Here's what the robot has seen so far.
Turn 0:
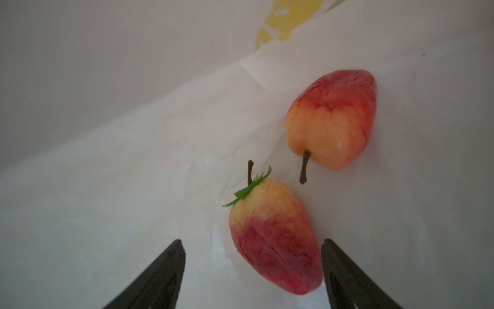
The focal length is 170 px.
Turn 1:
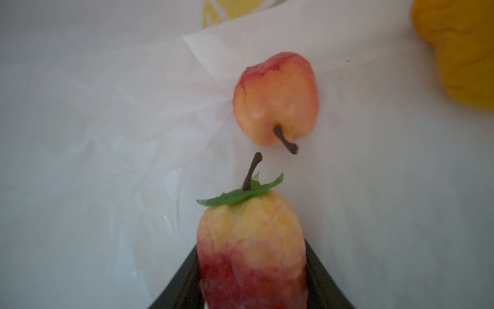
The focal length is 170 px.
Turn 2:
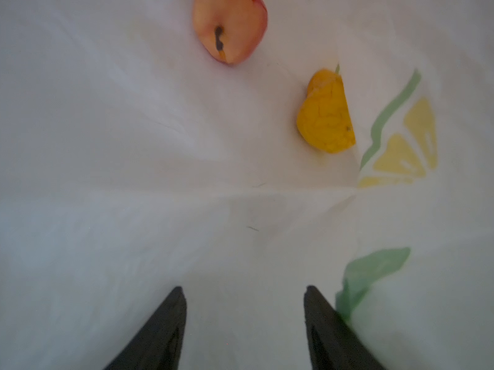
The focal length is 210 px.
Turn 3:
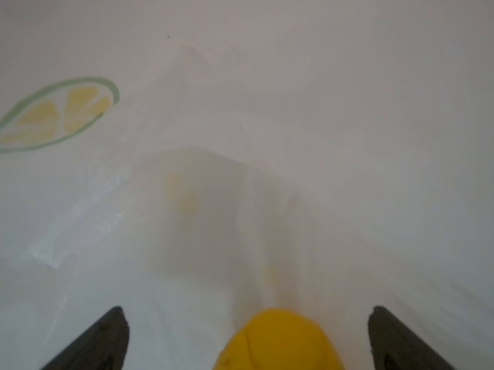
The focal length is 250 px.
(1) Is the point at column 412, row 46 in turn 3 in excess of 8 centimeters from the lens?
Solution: Yes
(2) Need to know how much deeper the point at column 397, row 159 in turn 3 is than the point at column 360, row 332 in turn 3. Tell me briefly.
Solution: Around 2.7 centimeters deeper.
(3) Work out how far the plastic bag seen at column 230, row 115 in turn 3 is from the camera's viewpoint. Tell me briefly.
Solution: Depth: 20.6 centimeters.
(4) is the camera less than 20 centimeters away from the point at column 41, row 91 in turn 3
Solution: No
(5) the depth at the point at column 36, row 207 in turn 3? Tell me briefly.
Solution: Somewhere near 22.3 centimeters.
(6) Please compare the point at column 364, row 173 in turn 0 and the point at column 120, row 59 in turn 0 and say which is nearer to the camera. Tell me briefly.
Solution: Pretty sure it's the point at column 364, row 173 in turn 0.
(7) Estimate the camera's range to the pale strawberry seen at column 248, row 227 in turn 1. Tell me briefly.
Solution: Approximately 6.6 centimeters.
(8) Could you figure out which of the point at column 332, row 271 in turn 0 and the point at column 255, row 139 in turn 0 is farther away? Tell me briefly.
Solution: I'd go with the point at column 255, row 139 in turn 0.
